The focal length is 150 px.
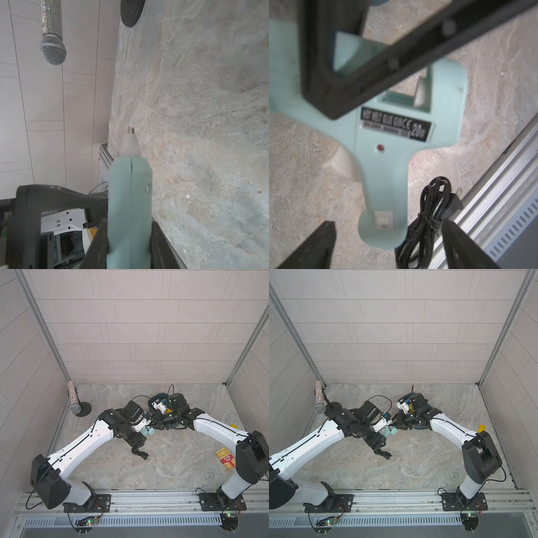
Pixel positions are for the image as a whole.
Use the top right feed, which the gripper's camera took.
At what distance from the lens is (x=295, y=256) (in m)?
0.06

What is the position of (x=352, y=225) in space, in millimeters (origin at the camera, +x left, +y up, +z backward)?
(92, -154, -258)

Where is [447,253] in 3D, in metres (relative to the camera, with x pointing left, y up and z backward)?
(-0.025, -0.064, -0.086)

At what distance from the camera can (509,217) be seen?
31.8 cm

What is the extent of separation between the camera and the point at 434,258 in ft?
0.96

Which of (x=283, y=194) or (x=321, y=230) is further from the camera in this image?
(x=283, y=194)

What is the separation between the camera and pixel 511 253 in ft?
1.06

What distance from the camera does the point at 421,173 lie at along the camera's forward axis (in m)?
0.28

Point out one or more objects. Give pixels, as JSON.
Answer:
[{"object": "bundled black cord", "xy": [432, 209]}]

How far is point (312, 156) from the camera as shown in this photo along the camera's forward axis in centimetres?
23.8

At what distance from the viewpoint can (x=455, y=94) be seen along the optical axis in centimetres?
7.0

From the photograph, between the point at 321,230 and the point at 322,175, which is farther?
the point at 322,175

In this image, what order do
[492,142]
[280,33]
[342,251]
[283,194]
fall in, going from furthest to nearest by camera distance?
[492,142], [342,251], [283,194], [280,33]

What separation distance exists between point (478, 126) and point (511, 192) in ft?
0.47

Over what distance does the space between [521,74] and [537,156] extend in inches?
6.01

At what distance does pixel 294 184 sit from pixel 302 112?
0.747 ft

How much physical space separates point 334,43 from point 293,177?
0.26 meters

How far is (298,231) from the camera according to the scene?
239 millimetres
